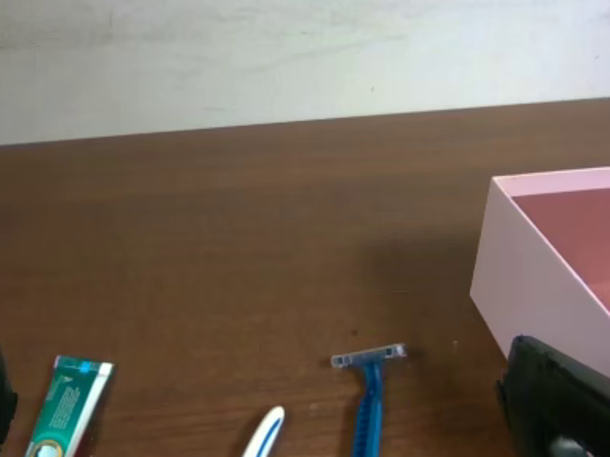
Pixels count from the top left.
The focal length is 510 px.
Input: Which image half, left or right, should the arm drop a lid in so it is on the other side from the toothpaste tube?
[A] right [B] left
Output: A
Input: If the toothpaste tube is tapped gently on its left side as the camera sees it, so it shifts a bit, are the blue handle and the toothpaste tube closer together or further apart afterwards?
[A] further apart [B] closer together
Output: B
